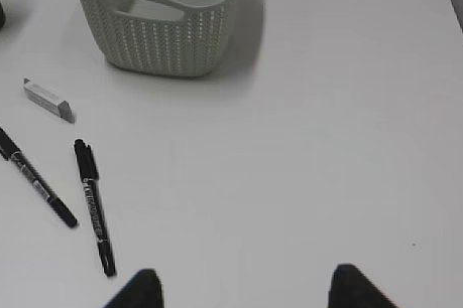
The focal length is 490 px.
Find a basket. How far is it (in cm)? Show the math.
Location: (154, 26)
Endpoints: (90, 28), (232, 28)
Size in the image = 232 - 90 = 142 px
Real size ≈ 13.4 cm
Depth = focal length · real size / size in the image = 490 · 13.4 / 142 = 46.2 cm
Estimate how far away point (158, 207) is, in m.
0.41
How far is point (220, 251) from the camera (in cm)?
38.8
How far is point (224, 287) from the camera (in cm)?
36.9
